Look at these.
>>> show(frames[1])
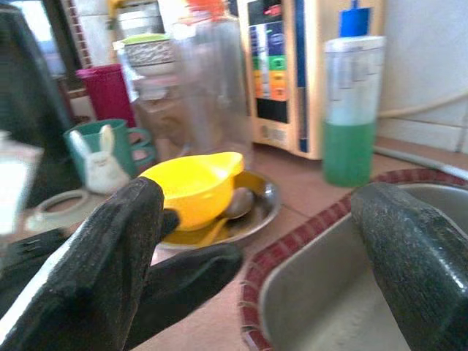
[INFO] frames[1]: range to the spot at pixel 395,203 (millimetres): 78
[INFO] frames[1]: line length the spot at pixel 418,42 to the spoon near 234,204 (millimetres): 350
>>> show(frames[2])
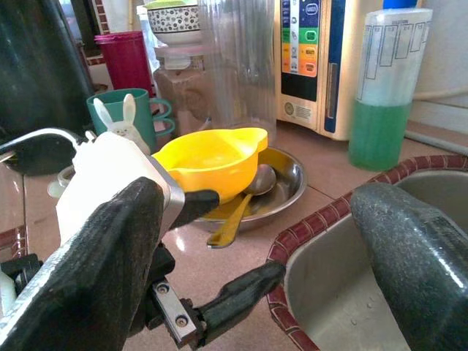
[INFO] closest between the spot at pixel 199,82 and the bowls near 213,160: bowls near 213,160
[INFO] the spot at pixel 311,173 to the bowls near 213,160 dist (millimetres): 123
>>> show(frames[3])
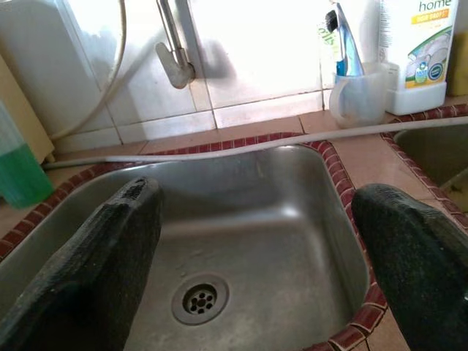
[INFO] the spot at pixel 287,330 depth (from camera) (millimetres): 358
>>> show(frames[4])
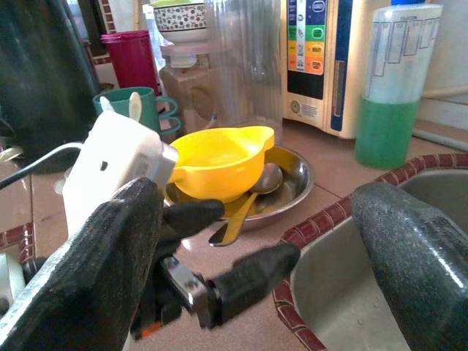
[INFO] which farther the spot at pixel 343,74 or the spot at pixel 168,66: spot at pixel 168,66
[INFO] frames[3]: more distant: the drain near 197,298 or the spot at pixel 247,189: spot at pixel 247,189
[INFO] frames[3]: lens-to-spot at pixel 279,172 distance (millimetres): 462
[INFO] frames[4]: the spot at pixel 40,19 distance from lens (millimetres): 364
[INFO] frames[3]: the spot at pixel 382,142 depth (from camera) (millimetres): 374
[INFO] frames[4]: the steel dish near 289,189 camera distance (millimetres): 320
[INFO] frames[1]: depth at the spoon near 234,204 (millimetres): 319
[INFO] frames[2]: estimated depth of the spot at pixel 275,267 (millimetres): 180
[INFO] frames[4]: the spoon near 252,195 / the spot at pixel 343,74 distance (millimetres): 191
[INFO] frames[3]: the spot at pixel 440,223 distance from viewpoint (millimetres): 67
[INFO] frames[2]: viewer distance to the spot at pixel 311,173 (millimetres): 363
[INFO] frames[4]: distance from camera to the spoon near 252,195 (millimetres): 289
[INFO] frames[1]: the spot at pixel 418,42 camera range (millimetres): 410
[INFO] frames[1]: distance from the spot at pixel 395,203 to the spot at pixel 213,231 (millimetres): 233
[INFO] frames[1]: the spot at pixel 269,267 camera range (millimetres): 269
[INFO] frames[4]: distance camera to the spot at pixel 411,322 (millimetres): 71
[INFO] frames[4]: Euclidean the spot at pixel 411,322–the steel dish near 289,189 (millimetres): 250
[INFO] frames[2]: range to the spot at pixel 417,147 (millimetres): 399
